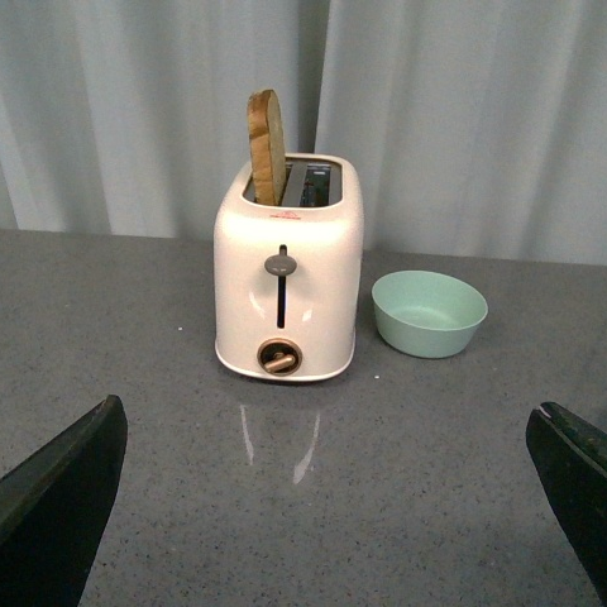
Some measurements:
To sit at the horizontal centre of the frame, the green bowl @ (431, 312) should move left.
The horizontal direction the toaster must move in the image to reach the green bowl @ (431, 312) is right.
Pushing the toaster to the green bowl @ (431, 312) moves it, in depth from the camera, farther
